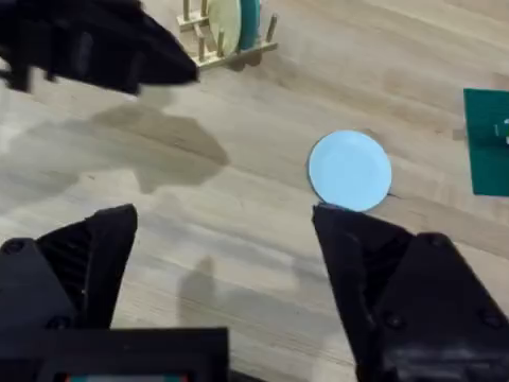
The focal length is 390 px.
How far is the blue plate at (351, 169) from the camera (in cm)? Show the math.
Actual size ≈ 12.0 cm
Opposite edges: (307, 156), (391, 182)
Apparent size = √((391 − 307)² + (182 − 156)²) = 88 px
Depth = focal length × actual size ÷ apparent size = 390 × 12.0 ÷ 88 = 53.2 cm
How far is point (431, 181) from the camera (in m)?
0.542
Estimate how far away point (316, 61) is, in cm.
57.2
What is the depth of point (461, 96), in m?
0.574
